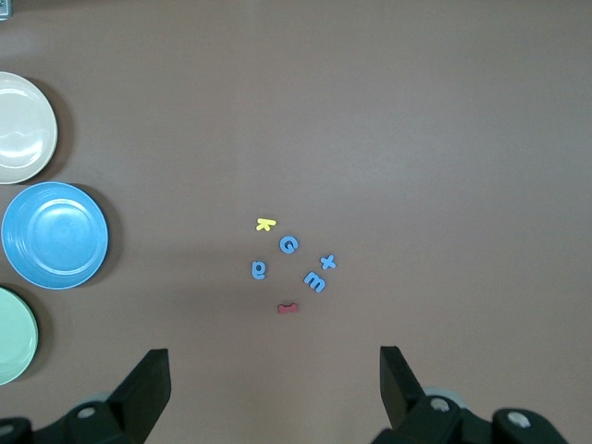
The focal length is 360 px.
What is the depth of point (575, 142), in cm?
63.1
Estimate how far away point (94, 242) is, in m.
0.667
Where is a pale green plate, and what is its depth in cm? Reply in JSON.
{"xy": [14, 334], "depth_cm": 68.4}
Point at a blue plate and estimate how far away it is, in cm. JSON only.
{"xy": [55, 235], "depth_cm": 67.0}
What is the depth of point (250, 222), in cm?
66.3
